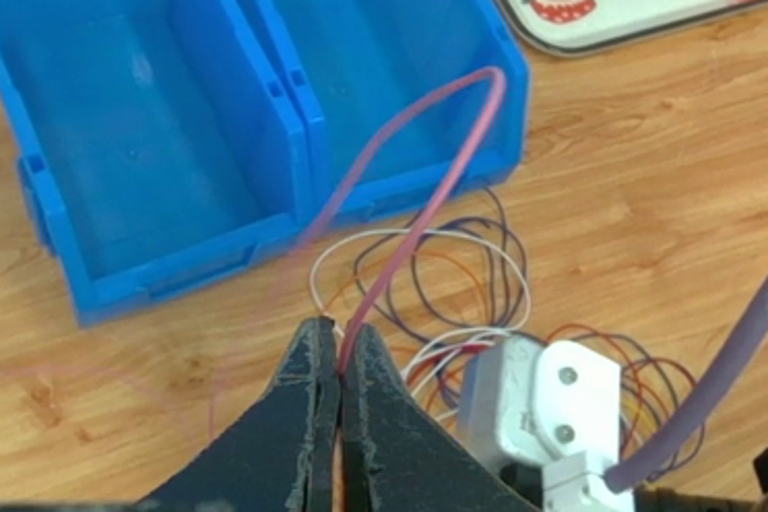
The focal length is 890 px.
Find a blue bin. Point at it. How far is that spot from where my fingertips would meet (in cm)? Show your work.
Where the fingertips would meet: at (339, 341), depth: about 14.9 cm
Blue bin: at (114, 52), depth: about 63.4 cm
Ahead = object depth - fingertip depth = 63.4 - 14.9 = 48.5 cm
Right of the fingertips: about -16.4 cm
Down from the fingertips: about -14.5 cm
Total distance = sqrt(ahead^2 + right^2 + down^2) = sqrt(48.5^2 + (-16.4)^2 + (-14.5)^2) = 53.2 cm
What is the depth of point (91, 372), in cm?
54.1
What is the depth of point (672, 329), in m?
0.634
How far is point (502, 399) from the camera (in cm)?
26.1
